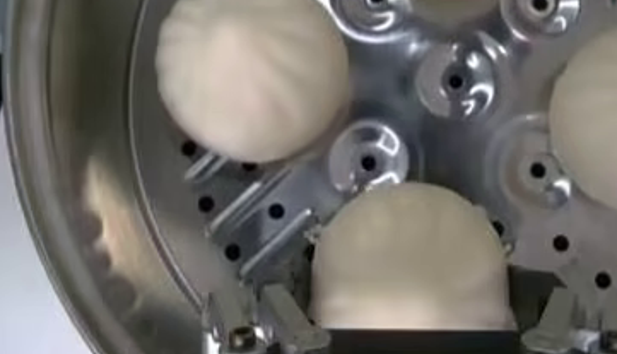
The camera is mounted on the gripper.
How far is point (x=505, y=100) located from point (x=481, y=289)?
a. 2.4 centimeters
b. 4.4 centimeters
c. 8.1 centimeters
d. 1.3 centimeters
c. 8.1 centimeters
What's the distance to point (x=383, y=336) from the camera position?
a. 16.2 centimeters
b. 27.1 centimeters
a. 16.2 centimeters
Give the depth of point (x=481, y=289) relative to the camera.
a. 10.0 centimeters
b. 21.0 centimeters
b. 21.0 centimeters
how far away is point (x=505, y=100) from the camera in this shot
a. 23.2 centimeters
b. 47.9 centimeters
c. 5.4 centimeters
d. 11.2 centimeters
a. 23.2 centimeters
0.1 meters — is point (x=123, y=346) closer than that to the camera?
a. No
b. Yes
a. No
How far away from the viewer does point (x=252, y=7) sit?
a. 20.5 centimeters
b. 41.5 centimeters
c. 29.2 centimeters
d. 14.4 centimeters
a. 20.5 centimeters
